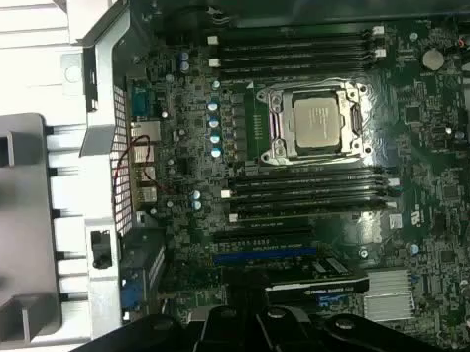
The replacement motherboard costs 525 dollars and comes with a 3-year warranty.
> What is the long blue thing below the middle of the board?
An expansion card slot
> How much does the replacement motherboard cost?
The replacement motherboard costs 525 dollars.
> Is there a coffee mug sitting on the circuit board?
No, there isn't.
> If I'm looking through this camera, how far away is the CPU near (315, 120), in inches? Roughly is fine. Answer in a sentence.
The camera is separated from the CPU near (315, 120) by 14 in.
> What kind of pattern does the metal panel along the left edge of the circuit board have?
It has a mesh pattern of many small holes.
